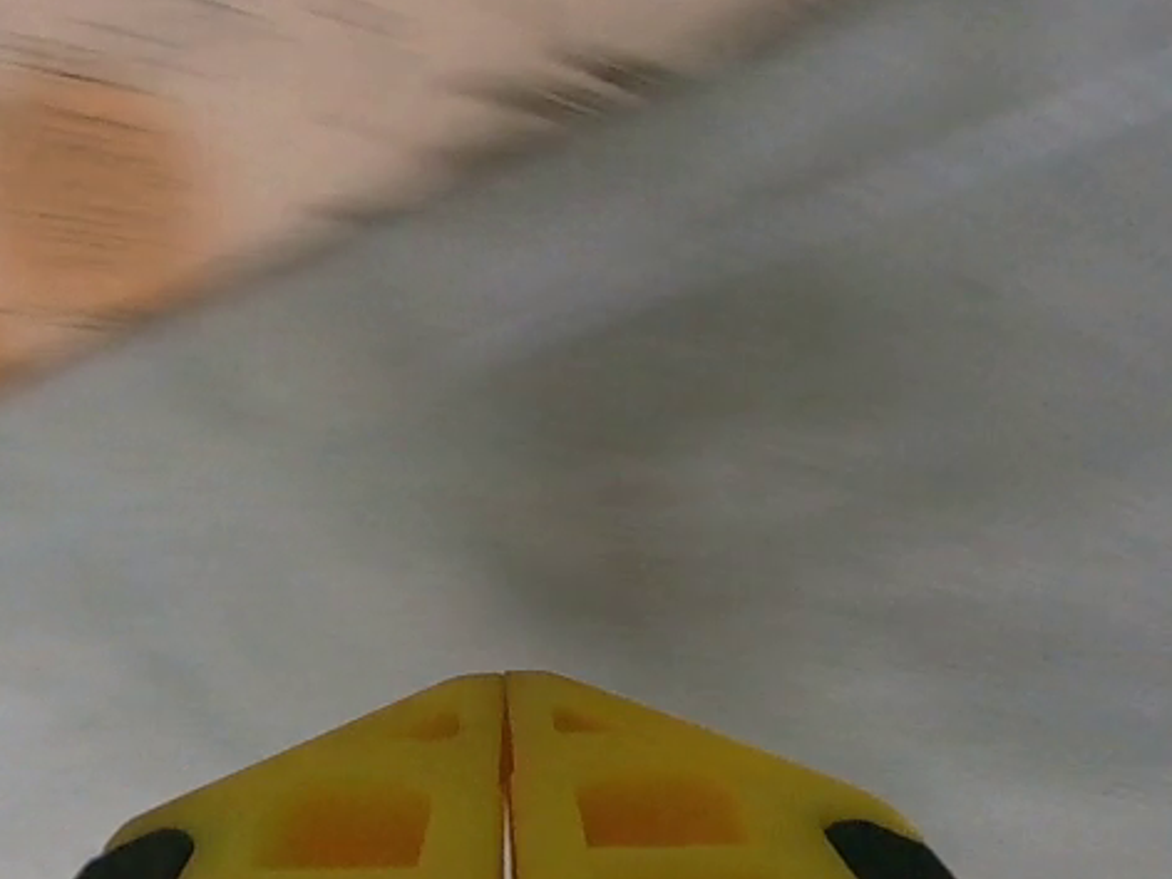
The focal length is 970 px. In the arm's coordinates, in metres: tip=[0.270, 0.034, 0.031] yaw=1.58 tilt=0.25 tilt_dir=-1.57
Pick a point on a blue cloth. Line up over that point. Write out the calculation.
Blue cloth: pixel (810, 403)
Where the gripper would land: (543, 597)
Offset right in the picture ≈ 0.025 m
Offset up in the picture ≈ 0.028 m
Picture right, in the arm's axes = (cos(yaw), sin(yaw)) = (cos(1.58), sin(1.58)) = (-0.009, 1.000)
Picture up, in the arm's axes = (-sin(yaw), cos(yaw)) = (-1.000, -0.009)
Move = offset right * picture right + offset up * picture up = 0.025 * (-0.009, 1.000) + 0.028 * (-1.000, -0.009) = (-0.028, 0.025) m
Target = tip + move = (0.270, 0.034) + (-0.028, 0.025) = (0.242, 0.059) m
Length of the move = sqrt((-0.028)^2 + 0.025^2) = 0.038 m
Already lined up (within 0.02 m)? 0.038 >= 0.02, so no
